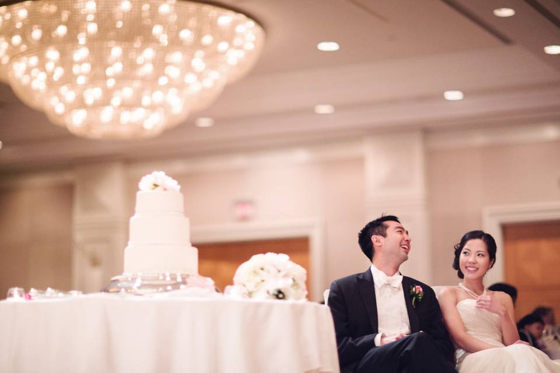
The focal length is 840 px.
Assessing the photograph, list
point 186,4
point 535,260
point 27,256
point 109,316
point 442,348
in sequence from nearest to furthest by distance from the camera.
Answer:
point 109,316 < point 442,348 < point 186,4 < point 535,260 < point 27,256

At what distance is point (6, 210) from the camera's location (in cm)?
1218

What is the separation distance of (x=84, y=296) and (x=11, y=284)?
8.59 metres

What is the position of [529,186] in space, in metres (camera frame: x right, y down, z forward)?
(2.80, 0.00, 9.46)

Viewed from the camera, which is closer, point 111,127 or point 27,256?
point 111,127

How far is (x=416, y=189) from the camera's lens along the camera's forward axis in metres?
9.65

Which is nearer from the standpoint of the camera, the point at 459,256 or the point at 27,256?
the point at 459,256

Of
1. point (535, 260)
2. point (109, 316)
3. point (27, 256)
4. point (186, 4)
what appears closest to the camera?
point (109, 316)

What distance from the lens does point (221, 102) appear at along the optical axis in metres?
9.70

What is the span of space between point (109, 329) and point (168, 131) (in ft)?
22.1

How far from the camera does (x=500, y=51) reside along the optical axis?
858 centimetres

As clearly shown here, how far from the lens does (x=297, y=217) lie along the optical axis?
10.5 metres

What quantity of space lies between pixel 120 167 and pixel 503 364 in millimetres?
7588

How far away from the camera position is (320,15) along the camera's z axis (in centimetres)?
744

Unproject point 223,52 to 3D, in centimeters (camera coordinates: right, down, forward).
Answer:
(-46, -109, 686)

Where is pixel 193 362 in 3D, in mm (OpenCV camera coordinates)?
(-392, 795, 3818)

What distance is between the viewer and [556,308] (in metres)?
9.30

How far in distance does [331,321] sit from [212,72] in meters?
3.30

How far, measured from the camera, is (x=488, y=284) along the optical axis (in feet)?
30.9

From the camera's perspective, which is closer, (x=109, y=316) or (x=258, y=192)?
(x=109, y=316)

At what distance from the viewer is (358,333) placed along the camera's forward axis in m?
4.78

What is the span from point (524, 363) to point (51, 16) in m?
4.10

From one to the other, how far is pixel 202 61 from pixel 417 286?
2.81 m
